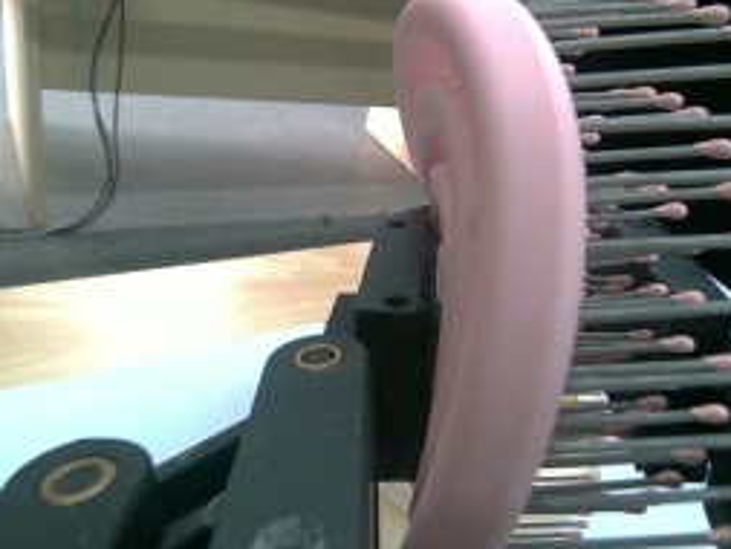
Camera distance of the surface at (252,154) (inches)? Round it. 84 in.
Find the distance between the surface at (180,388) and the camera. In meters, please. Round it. 0.35 m.
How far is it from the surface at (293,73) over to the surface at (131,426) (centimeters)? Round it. 142 cm.
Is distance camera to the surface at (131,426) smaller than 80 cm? Yes.
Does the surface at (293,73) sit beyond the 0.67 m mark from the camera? Yes.
